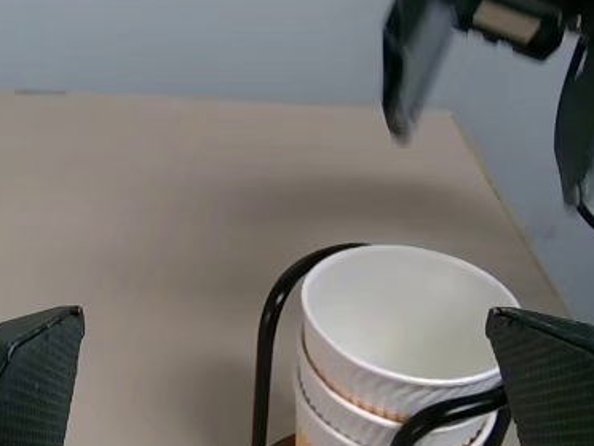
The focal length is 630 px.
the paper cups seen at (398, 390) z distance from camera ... 0.19 m
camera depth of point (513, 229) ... 0.51 m
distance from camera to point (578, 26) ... 0.19 m
